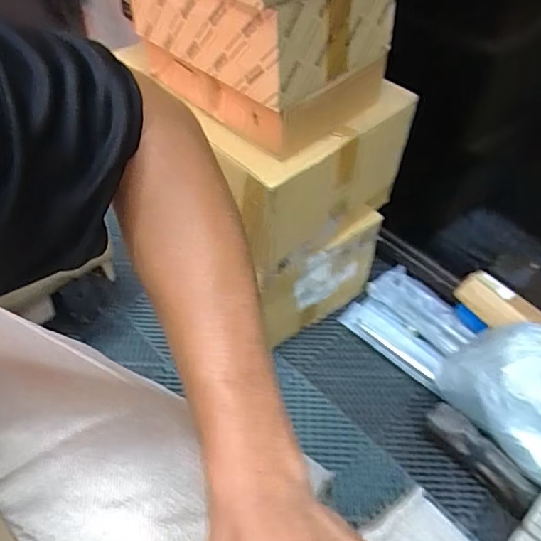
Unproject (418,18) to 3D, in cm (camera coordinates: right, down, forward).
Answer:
(27.2, -46.6, 90.3)

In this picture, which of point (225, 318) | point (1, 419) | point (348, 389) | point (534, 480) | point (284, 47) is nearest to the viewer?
point (225, 318)

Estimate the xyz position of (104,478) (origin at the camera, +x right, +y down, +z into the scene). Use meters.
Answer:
(-0.108, 0.133, 0.328)

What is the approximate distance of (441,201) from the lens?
134.7 centimetres

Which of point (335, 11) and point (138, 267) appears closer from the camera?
point (138, 267)

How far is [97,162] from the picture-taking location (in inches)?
9.83

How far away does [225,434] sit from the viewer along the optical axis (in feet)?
0.86

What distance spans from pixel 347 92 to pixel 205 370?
24.62 inches

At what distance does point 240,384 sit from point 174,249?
8.2 cm

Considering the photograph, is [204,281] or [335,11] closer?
[204,281]

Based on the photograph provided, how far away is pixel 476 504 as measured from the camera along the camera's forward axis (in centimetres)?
94.2

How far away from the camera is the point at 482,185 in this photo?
1295 millimetres

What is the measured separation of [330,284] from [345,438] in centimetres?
30.7

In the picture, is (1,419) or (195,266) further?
(1,419)

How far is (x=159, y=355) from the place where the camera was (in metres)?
1.14

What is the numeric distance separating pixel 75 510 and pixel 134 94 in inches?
9.85

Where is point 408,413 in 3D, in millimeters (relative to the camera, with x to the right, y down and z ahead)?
(272, 281, 1033)

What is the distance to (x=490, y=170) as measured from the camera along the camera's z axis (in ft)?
4.12

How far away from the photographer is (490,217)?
1.32 metres

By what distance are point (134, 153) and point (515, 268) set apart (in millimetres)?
1030

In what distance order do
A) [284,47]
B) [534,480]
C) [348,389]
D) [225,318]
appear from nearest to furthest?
[225,318] < [284,47] < [534,480] < [348,389]

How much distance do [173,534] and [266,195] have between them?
0.51m

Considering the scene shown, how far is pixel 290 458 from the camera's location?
10.52 inches
